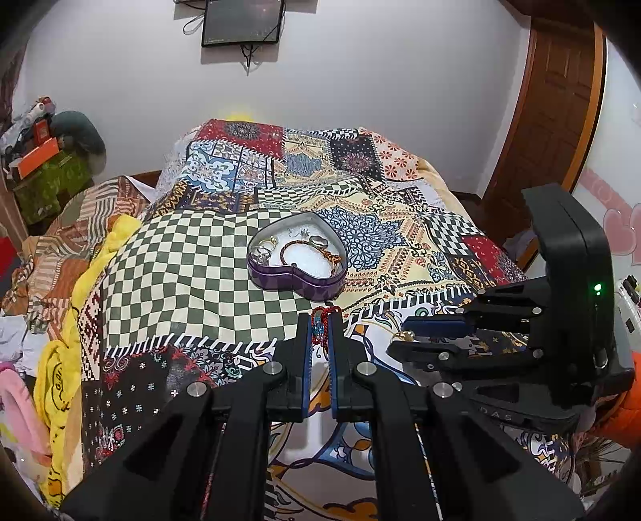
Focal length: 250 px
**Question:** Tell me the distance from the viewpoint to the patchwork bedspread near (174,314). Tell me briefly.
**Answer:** Approximately 7.3 inches.

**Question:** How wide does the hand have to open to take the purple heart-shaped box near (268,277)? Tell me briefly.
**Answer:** Maybe 4.0 inches.

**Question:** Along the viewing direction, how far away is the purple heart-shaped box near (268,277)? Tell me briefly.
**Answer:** I'd say 9.2 inches.

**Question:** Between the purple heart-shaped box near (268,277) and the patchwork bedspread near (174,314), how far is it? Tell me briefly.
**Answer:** Roughly 3.8 inches in a straight line.

